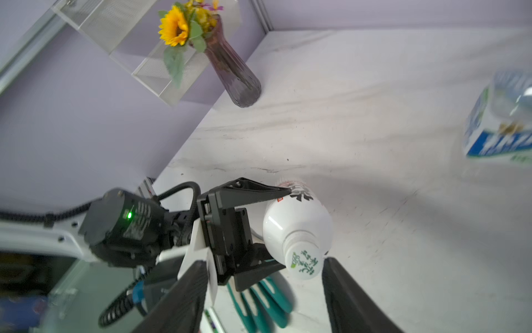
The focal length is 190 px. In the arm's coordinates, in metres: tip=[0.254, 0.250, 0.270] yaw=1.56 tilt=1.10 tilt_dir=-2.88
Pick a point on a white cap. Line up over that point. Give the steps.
White cap: pixel (303, 257)
Spot straight below the gripper: (341, 285)
Error right in the image ≈ 0.003 m
Error up in the image ≈ 0.012 m
Image right, in the arm's axes = (cos(yaw), sin(yaw)) = (cos(1.56), sin(1.56)) = (0.011, 1.000)
Image up, in the arm's axes = (-sin(yaw), cos(yaw)) = (-1.000, 0.011)
Move = error right × image right + error up × image up = 0.003 × (0.011, 1.000) + 0.012 × (-1.000, 0.011) = (-0.012, 0.003) m
Goal = tip + move = (0.254, 0.250) + (-0.012, 0.003) = (0.242, 0.253) m
Distance to move = √((-0.012)² + 0.003²) = 0.012 m
Lined up before the move (within 0.02 m)? 0.012 < 0.02, so yes
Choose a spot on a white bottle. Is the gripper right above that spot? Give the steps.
White bottle: pixel (298, 220)
Spot straight below the gripper: (341, 285)
Error right in the image ≈ -0.003 m
Error up in the image ≈ 0.045 m
Image right, in the arm's axes = (cos(yaw), sin(yaw)) = (cos(1.56), sin(1.56)) = (0.011, 1.000)
Image up, in the arm's axes = (-sin(yaw), cos(yaw)) = (-1.000, 0.011)
Move = error right × image right + error up × image up = -0.003 × (0.011, 1.000) + 0.045 × (-1.000, 0.011) = (-0.045, -0.003) m
Goal = tip + move = (0.254, 0.250) + (-0.045, -0.003) = (0.209, 0.247) m
Distance to move = √((-0.045)² + (-0.003)²) = 0.045 m
Lined up (within 0.02 m)? 0.045 ≥ 0.02, so no
